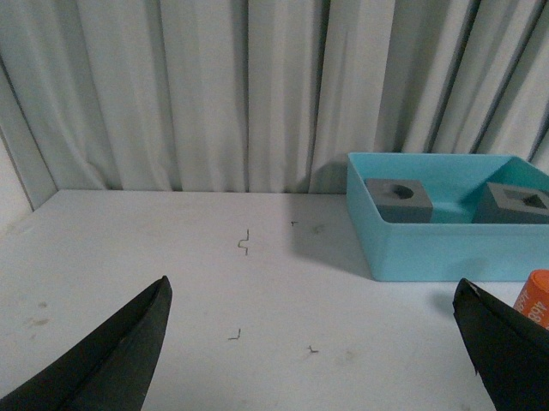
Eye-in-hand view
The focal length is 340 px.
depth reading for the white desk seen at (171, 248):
54 centimeters.
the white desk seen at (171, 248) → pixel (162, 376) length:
22 centimeters.
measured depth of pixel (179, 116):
59 centimeters.
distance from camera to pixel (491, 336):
8 centimeters.
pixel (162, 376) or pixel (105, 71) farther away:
Pixel (105, 71).
